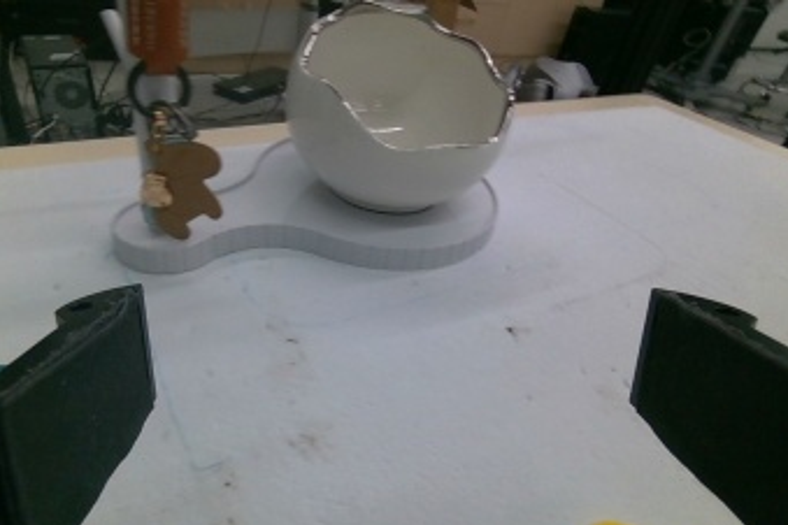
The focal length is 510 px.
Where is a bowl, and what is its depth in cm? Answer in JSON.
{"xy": [398, 89], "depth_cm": 35.3}
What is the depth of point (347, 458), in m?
0.197
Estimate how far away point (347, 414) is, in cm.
21.3
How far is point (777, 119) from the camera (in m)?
2.969
